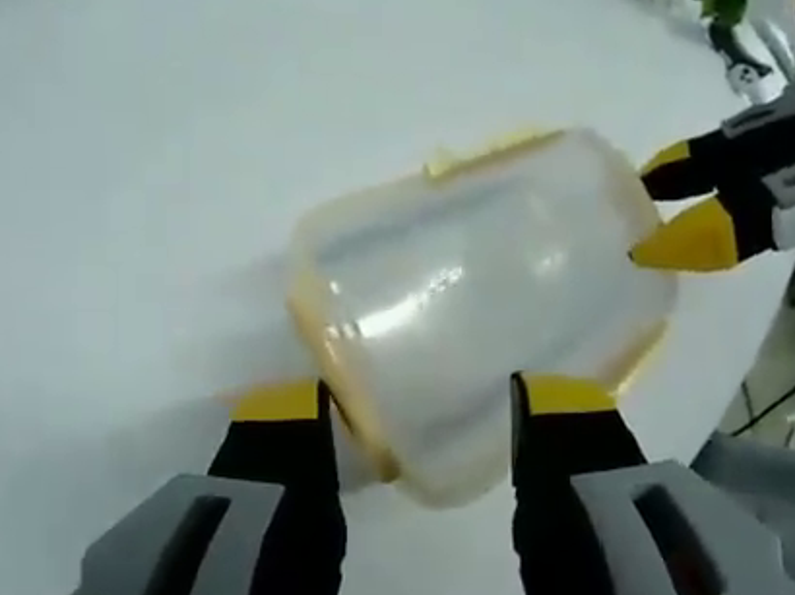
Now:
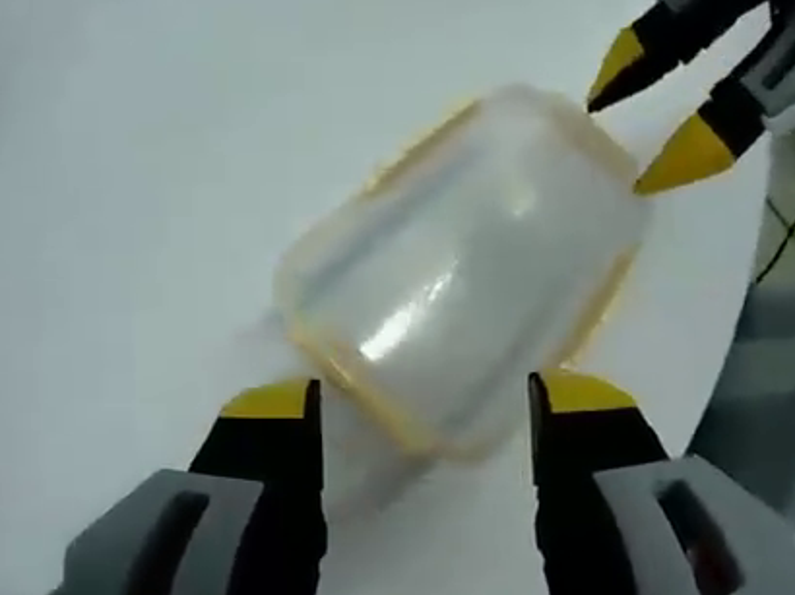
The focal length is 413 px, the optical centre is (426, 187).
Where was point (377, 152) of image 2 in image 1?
[443, 144]
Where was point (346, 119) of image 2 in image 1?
[425, 101]
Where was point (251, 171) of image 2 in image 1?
[317, 106]
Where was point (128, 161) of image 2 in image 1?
[199, 44]
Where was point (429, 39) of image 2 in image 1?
[523, 68]
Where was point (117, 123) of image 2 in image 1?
[203, 5]
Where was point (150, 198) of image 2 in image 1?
[206, 86]
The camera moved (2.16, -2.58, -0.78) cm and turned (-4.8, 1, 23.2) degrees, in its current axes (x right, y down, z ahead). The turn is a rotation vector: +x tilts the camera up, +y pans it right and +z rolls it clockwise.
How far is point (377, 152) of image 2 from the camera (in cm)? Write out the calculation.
Match in image 1: (443, 144)
Lens distortion: small
Corrected for the turn = (443, 144) rotated by (4.8, -1, -23.2) degrees = (411, 108)
Parallax in y = 108 - 152 = -44 px
Pixels from centre = 108 - 187 = -79 px
Depth = (focal length * move down - pixels from centre * move ahead) / parallax = (413 * (-2.58) - (-79) * (-0.78)) / (-44) = (-1065.54 - 61.62) / (-44) = -1127.16 / (-44) = 25.6 cm
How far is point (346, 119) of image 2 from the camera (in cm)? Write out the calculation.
Match in image 1: (425, 101)
Lens distortion: small
Corrected for the turn = (425, 101) rotated by (4.8, -1, -23.2) degrees = (376, 74)
Parallax in y = 74 - 119 = -45 px
Pixels from centre = 74 - 187 = -113 px
Depth = (focal length * move down - pixels from centre * move ahead) / parallax = (413 * (-2.58) - (-113) * (-0.78)) / (-45) = (-1065.54 - 88.14) / (-45) = -1153.68 / (-45) = 25.6 cm
